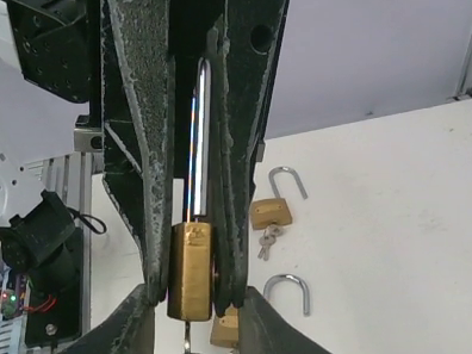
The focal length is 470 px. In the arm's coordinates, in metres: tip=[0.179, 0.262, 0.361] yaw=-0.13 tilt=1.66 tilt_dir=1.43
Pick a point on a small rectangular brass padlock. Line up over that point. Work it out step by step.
Small rectangular brass padlock: pixel (225, 333)
Spot straight below the gripper: (197, 295)
Gap right in the picture ≈ -0.017 m, after correcting for the viewing angle (in raw pixels, the point is right of the landing spot)
Gap up in the picture ≈ 0.204 m, after correcting for the viewing angle (in raw pixels, the point is below the landing spot)
Picture right, in the arm's axes = (cos(yaw), sin(yaw)) = (cos(-0.13), sin(-0.13)) = (0.992, -0.130)
Picture up, in the arm's axes = (-sin(yaw), cos(yaw)) = (0.130, 0.992)
Move = gap right × picture right + gap up × picture up = -0.017 × (0.992, -0.130) + 0.204 × (0.130, 0.992) = (0.010, 0.205) m
Goal = tip + move = (0.179, 0.262) + (0.010, 0.205) = (0.189, 0.467) m
Length of the move = √(0.010² + 0.205²) = 0.205 m
Lined up before the move (within 0.02 m)? 0.205 ≥ 0.02, so no
